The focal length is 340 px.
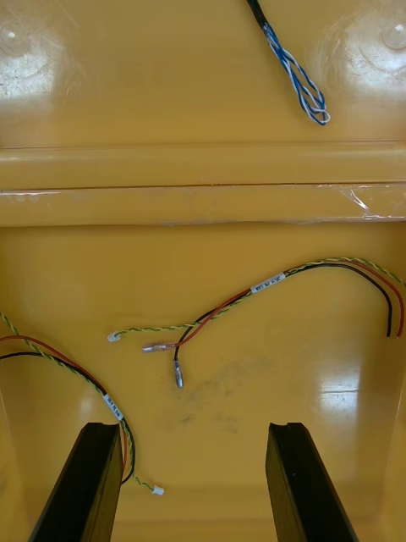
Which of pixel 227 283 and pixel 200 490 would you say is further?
pixel 200 490

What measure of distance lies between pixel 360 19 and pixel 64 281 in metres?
0.228

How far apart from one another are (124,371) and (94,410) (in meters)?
0.042

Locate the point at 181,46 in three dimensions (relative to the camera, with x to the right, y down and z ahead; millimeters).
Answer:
(-8, -122, 180)

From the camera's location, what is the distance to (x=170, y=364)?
23.8cm

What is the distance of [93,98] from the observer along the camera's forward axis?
0.187 meters

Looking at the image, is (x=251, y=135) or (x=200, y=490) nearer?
(x=251, y=135)

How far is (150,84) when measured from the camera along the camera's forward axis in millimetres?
185

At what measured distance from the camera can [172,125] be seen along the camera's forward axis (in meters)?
0.192

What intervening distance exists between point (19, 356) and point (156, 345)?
0.098 meters

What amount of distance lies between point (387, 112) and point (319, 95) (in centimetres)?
4.2

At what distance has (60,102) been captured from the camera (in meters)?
0.187

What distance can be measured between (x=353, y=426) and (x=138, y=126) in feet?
0.870

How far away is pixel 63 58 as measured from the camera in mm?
180

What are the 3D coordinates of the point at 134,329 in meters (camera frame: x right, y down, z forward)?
(-0.042, 0.040, 0.228)

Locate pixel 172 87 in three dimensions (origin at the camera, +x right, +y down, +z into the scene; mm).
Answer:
(-13, -102, 186)

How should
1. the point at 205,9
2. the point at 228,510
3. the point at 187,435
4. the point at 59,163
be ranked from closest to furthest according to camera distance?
1. the point at 59,163
2. the point at 205,9
3. the point at 187,435
4. the point at 228,510

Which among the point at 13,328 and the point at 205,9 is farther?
the point at 13,328

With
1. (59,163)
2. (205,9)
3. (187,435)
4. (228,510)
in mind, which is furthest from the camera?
(228,510)

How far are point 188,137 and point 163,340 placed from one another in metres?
0.133

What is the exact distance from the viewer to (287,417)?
254 millimetres

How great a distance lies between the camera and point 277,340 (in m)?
0.234

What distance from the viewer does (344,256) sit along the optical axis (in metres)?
0.217
